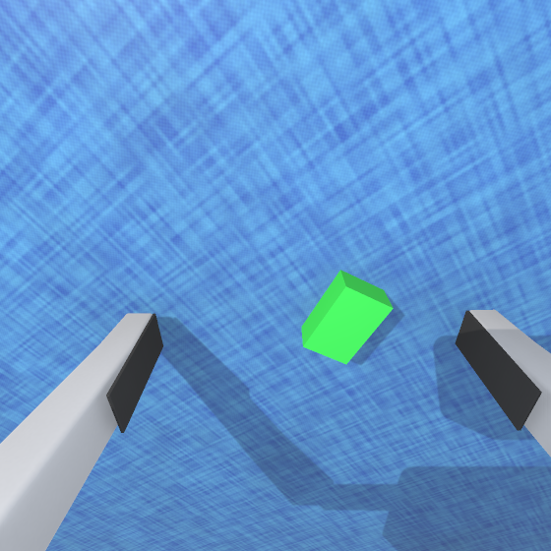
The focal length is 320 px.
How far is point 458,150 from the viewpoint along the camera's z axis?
88 millimetres

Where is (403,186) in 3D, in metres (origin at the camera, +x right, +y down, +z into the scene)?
(0.037, -0.026, 0.093)

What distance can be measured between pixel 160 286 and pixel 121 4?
7.6 cm

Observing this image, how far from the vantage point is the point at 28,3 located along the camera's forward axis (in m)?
0.074

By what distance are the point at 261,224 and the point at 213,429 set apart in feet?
0.338

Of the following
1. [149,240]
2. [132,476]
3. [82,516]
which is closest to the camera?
[149,240]

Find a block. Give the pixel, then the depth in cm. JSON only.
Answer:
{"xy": [344, 318], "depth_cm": 10.3}

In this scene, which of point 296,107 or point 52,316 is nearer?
point 296,107

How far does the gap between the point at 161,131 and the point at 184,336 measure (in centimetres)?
7.2

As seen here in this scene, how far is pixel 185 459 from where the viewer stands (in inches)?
6.32

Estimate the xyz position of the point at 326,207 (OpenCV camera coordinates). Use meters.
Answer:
(0.015, -0.021, 0.096)

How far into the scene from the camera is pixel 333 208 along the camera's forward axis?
0.096 metres

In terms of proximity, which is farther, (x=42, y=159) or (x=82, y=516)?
(x=82, y=516)

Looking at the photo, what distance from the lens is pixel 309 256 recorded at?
104 millimetres

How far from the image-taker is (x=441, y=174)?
0.091 meters

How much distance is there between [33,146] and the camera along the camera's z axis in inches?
3.53

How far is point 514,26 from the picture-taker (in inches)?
2.93

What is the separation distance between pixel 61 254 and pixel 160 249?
34 mm
